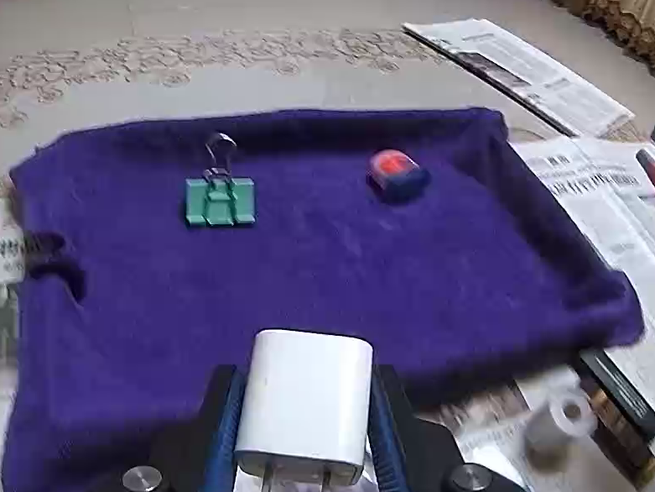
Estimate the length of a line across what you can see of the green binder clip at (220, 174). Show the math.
Actual size ~ 5.7 cm
Endpoints: (220, 133), (220, 226)
Apparent size = 226 - 133 = 93 px
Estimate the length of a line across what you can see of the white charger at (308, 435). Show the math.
Actual size ~ 2.5 cm
Endpoints: (239, 427), (365, 443)
Apparent size = sqrt((365 - 239)**2 + (443 - 427)**2) = 127 px
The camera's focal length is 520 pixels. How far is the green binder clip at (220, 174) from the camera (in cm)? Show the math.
Distance from the camera = focal length * actual size / apparent size = 520 * 5.7 / 93 = 31.9 cm
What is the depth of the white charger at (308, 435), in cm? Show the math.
Distance from the camera = focal length * actual size / apparent size = 520 * 2.5 / 127 = 10.2 cm
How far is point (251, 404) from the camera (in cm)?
10.0
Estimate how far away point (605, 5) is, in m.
2.175
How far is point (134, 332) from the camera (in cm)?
25.5
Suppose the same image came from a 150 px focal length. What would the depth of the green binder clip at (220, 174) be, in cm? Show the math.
Distance from the camera = focal length * actual size / apparent size = 150 * 5.7 / 93 = 9.2 cm
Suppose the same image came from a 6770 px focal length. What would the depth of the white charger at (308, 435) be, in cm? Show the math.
Distance from the camera = focal length * actual size / apparent size = 6770 * 2.5 / 127 = 133.3 cm
